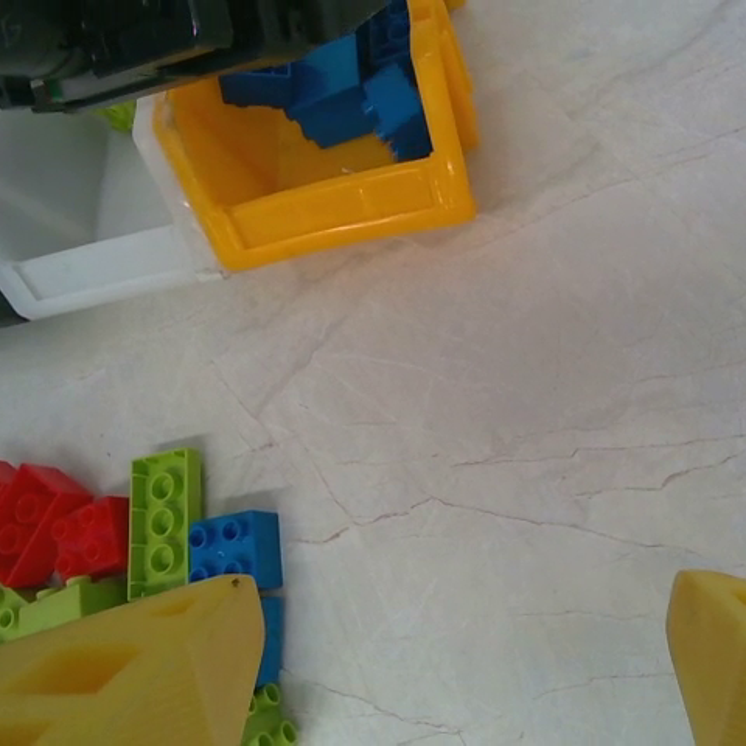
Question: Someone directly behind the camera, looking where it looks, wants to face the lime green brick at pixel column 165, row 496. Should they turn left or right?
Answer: Left.

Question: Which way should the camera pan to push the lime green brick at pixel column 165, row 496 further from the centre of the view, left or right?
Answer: Right.

